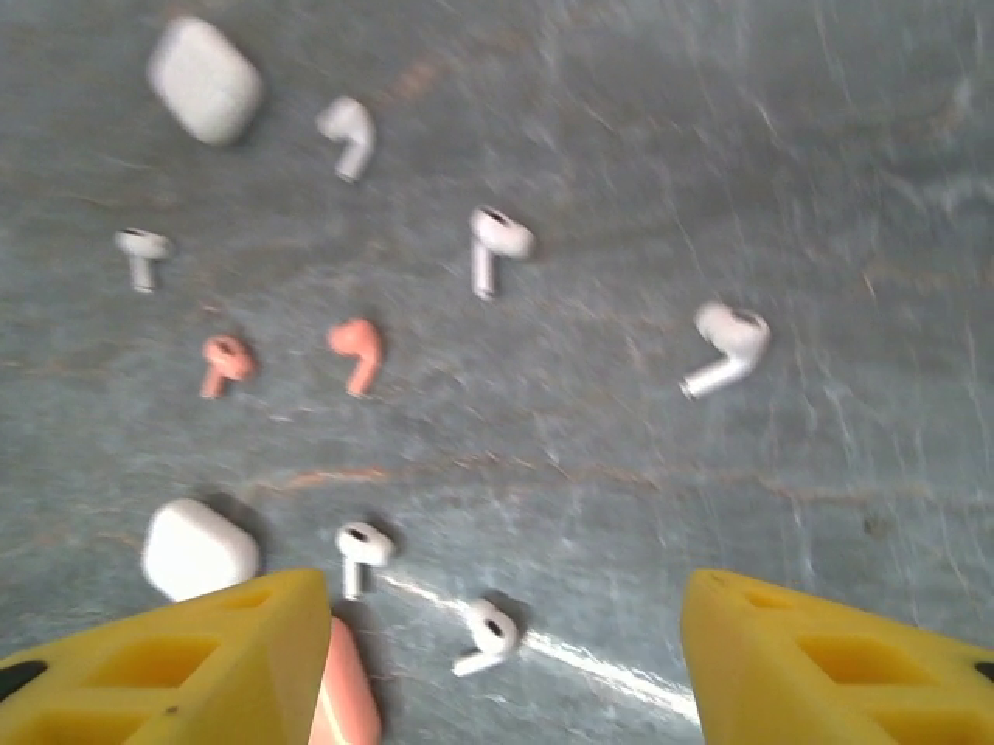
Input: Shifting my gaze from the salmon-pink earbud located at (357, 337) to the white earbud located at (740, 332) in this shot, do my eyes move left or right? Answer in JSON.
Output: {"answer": "right"}
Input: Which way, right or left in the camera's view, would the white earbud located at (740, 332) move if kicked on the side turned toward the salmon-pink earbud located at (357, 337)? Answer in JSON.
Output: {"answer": "right"}
